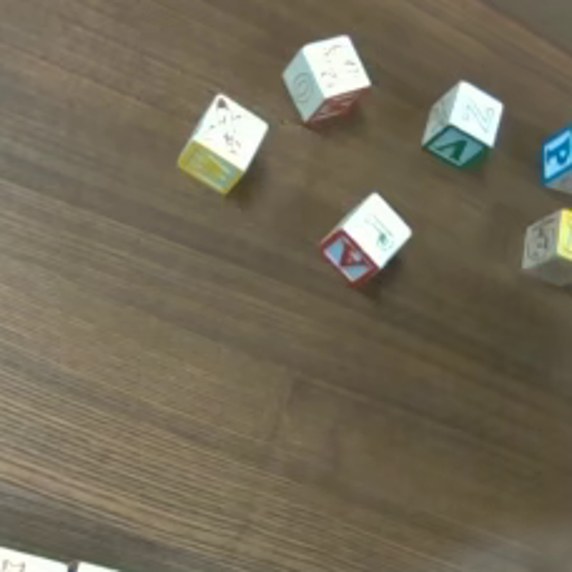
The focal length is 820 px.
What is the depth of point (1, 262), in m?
0.373
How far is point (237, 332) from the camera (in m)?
0.406
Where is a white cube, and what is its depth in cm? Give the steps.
Pixel: (324, 74)
Opposite edges: (290, 95), (359, 64)
Size in the image = √((359 − 290)² + (95 − 64)²) = 76 px
Real size ≈ 3.9 cm
Distance from the camera = focal length × real size / size in the image = 820 × 3.9 / 76 = 42.1 cm
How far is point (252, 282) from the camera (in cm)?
41.4
